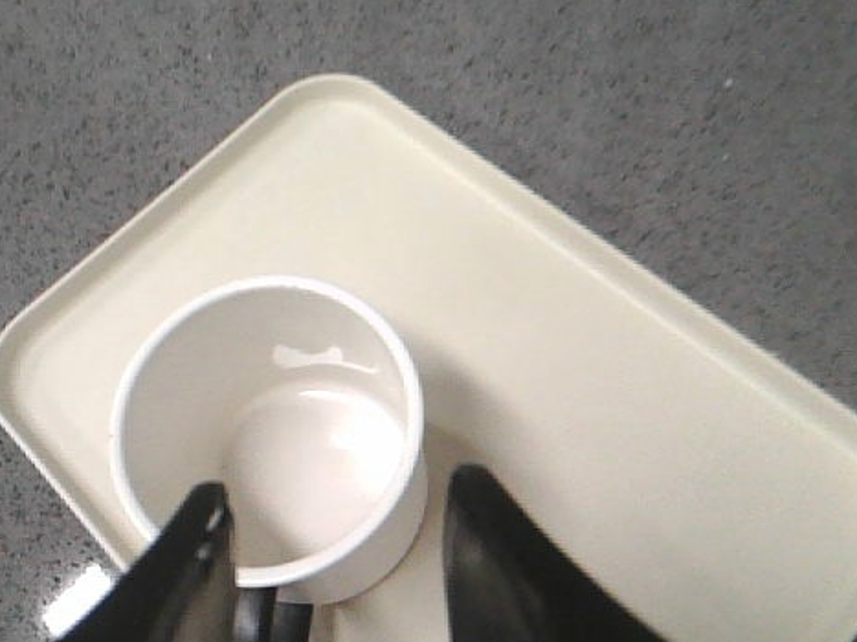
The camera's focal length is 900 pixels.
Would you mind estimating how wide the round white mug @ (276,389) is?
Just about 9.1 centimeters.
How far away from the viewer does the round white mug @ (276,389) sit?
Depth: 34.5 centimeters.
